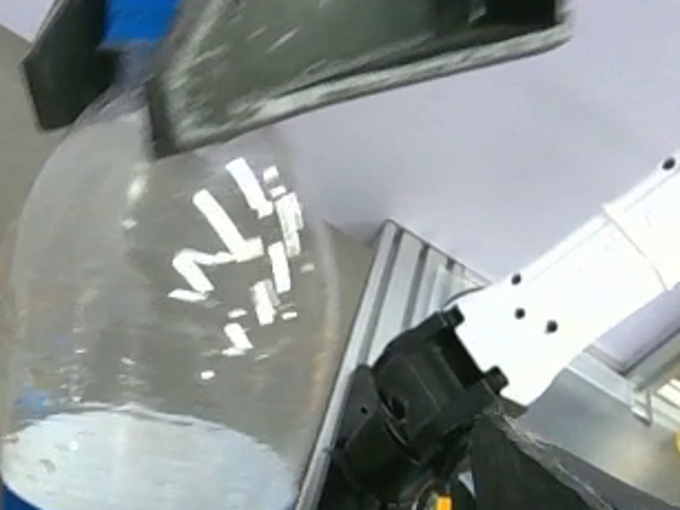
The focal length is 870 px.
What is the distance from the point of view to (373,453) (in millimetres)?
570

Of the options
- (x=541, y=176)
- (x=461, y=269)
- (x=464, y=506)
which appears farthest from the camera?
(x=461, y=269)

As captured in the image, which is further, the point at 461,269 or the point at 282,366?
the point at 461,269

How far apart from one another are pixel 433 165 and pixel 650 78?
0.192 metres

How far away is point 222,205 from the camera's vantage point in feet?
0.425

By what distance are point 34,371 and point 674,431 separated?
85.1 cm

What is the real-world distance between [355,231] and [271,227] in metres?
0.761

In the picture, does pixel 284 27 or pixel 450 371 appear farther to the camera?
pixel 450 371

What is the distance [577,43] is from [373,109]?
17.8 centimetres

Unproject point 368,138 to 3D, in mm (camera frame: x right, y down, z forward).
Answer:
(24, -108, 835)

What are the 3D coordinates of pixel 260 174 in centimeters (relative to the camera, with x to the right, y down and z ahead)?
(-1.3, -1.2, 13.4)

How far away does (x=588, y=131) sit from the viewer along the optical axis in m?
0.797

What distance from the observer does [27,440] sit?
132 millimetres

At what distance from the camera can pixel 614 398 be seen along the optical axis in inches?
34.48

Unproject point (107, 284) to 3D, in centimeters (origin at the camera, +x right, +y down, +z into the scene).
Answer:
(-3.5, 0.4, 12.6)

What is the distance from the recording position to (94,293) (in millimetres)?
126

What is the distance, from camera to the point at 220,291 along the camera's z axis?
5.07 inches

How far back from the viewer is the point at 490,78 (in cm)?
78.5

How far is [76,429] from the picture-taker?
0.422 feet

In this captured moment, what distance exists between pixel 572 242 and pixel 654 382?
0.439 metres

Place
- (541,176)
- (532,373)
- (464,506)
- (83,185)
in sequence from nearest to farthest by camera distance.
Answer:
1. (83,185)
2. (532,373)
3. (464,506)
4. (541,176)

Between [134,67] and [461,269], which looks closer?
[134,67]

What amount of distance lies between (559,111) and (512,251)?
149 millimetres
